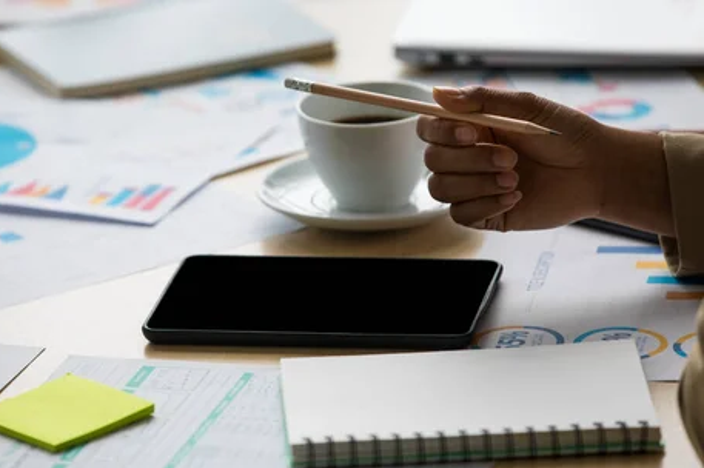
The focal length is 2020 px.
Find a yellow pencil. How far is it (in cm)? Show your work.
Pixel: (413, 106)
Endpoints: (284, 82), (558, 131)
Size in the image = sqrt((558 - 284)**2 + (131 - 82)**2) = 278 px
Real size ~ 17.1 cm
Depth = focal length * real size / size in the image = 2020 * 17.1 / 278 = 124.3 cm
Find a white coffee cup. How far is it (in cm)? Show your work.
Pixel: (365, 147)
Endpoints: (316, 94), (405, 203)
Size in the image = sqrt((405 - 316)**2 + (203 - 94)**2) = 141 px
Real size ~ 9.5 cm
Depth = focal length * real size / size in the image = 2020 * 9.5 / 141 = 136.1 cm
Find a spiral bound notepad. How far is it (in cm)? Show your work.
Pixel: (469, 405)
Endpoints: (284, 411), (650, 399)
Size in the image = sqrt((650 - 284)**2 + (411 - 399)**2) = 366 px
Real size ~ 19.9 cm
Depth = focal length * real size / size in the image = 2020 * 19.9 / 366 = 109.8 cm
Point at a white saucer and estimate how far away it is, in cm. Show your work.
Pixel: (324, 210)
Endpoints: (261, 190), (445, 213)
Size in the image = sqrt((445 - 261)**2 + (213 - 190)**2) = 185 px
Real size ~ 12.9 cm
Depth = focal length * real size / size in the image = 2020 * 12.9 / 185 = 140.9 cm
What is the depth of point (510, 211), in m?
1.29
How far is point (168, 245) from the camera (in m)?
1.38
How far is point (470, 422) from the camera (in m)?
1.08
